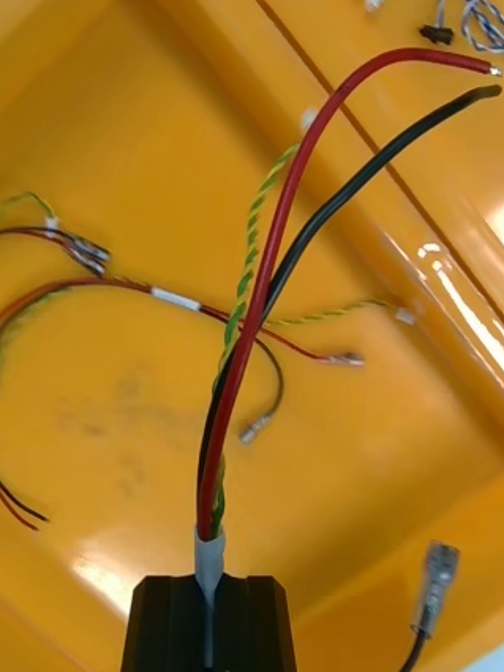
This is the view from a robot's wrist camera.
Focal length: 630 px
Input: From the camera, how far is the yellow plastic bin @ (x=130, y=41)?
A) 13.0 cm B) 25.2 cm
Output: B
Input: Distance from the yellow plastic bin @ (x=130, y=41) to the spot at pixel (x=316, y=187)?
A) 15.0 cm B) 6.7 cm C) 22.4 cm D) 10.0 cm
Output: D
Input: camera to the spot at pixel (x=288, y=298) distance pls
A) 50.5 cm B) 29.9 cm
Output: B
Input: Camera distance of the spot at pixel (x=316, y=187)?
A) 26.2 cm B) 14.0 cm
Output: A
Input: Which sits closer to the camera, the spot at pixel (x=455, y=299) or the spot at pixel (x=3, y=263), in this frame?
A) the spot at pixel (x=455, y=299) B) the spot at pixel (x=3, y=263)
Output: A
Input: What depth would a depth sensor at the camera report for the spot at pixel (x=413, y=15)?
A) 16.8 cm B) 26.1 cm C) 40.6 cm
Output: B
